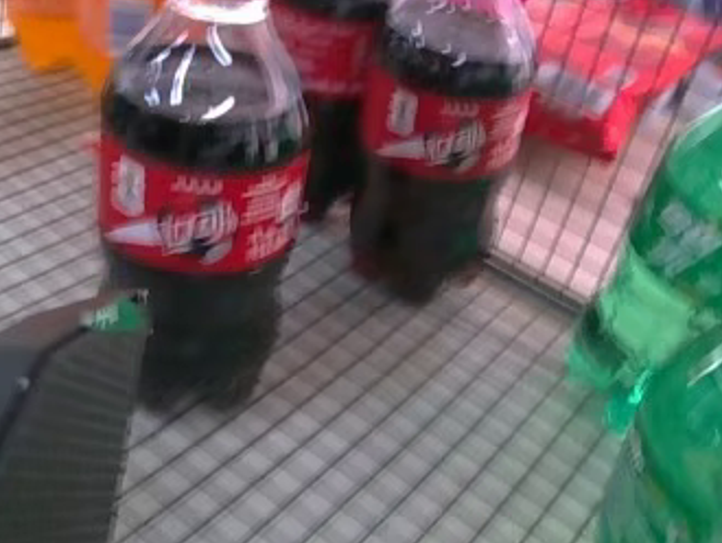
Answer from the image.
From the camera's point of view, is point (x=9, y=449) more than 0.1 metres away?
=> no
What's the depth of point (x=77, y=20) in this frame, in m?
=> 0.427 metres
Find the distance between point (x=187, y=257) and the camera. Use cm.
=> 25.8 centimetres
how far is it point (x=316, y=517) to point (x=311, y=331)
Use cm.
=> 9.1 centimetres
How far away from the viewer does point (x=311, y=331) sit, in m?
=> 0.348 metres
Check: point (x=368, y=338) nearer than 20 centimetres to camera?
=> no
